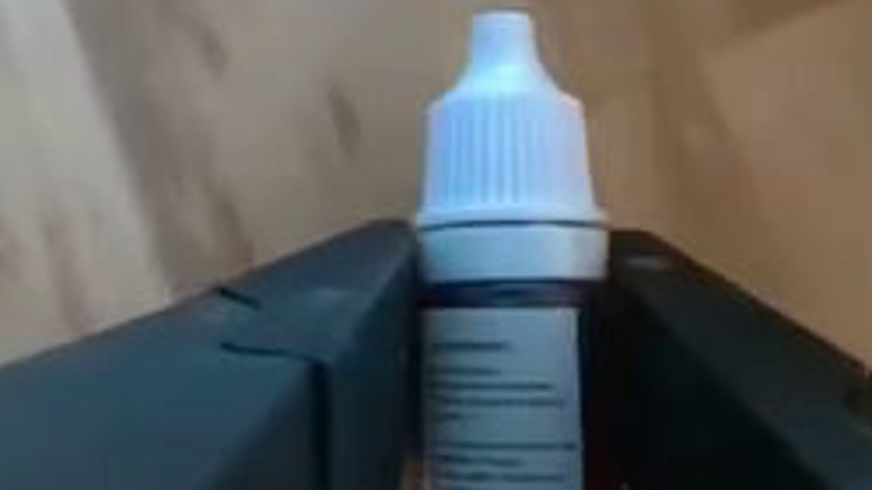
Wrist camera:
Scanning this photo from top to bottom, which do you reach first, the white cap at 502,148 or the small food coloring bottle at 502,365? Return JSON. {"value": "the white cap"}
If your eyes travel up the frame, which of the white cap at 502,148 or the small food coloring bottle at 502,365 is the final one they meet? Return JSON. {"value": "the white cap"}
